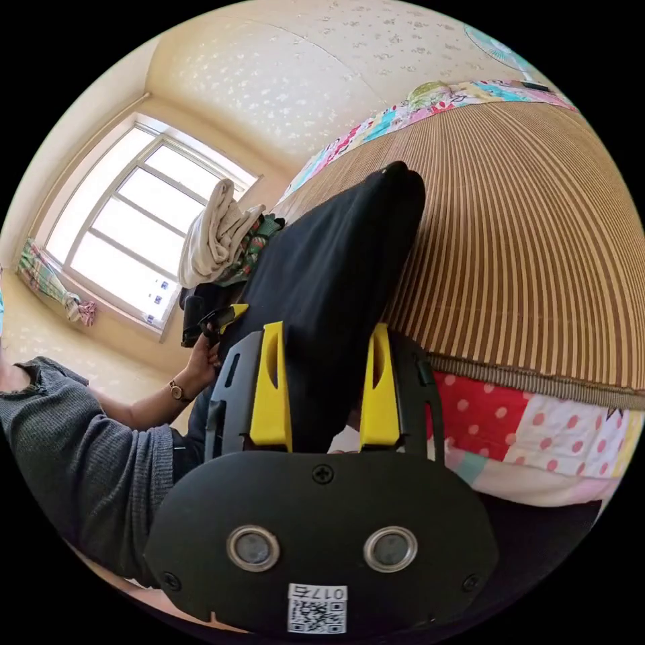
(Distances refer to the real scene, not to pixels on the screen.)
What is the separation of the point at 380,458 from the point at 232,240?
2.106ft

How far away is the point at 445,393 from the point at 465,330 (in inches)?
1.79

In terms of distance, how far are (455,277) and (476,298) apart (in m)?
0.026

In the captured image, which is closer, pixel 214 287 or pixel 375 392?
pixel 375 392

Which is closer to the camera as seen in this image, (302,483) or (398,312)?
(302,483)

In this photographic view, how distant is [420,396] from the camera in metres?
0.073

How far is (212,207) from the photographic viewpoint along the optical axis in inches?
17.04

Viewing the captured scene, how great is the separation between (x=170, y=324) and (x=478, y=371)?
184.6 centimetres

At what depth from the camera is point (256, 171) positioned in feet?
4.623

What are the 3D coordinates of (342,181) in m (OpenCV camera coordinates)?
(0.056, -0.417, 0.437)

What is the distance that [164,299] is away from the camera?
1.268m

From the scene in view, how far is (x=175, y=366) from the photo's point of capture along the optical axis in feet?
4.417

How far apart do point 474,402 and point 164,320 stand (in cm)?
186.1

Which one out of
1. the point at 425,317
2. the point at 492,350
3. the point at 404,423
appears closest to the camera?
the point at 404,423

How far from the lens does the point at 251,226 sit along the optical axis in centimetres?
56.9

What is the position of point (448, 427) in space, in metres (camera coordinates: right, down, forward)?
(0.085, 0.066, 0.101)

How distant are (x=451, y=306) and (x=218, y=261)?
54.9 centimetres

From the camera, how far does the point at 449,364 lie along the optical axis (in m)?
0.109

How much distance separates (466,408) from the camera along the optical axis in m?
0.095

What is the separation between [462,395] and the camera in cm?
9.9

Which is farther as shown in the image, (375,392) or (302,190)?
(302,190)

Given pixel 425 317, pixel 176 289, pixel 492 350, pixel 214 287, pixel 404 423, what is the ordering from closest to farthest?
pixel 404 423, pixel 492 350, pixel 425 317, pixel 214 287, pixel 176 289

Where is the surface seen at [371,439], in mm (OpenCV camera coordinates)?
(18, 39, 60)
